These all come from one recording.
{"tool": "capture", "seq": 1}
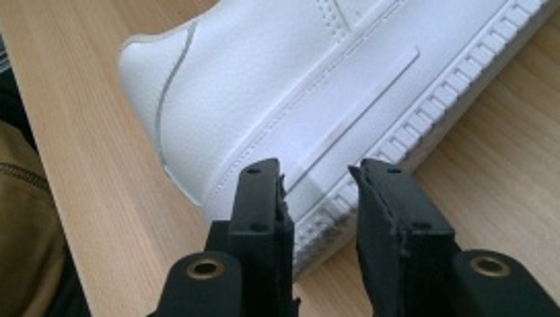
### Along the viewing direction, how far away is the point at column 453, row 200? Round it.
About 0.19 m.

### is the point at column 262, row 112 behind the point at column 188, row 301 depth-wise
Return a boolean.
True

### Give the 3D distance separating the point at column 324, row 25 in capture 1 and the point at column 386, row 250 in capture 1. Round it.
About 0.07 m.

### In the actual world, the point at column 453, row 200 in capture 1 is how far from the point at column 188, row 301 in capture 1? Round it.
About 0.15 m.

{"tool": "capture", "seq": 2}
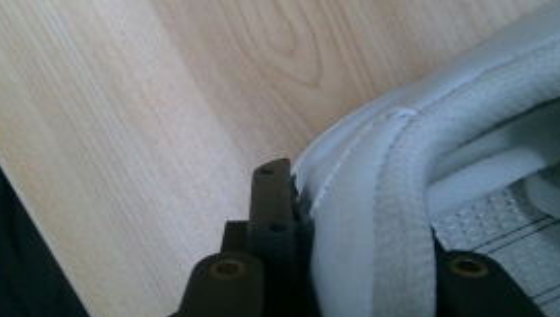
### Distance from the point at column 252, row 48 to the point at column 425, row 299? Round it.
About 0.11 m.

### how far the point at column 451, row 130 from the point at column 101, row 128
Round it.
About 0.13 m.

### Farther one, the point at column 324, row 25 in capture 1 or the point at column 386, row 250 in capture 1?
The point at column 324, row 25 in capture 1.

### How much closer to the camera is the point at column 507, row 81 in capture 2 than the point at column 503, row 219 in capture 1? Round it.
0.12 m.

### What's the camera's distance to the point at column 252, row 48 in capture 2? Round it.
About 0.16 m.

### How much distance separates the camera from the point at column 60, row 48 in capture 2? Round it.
About 0.16 m.

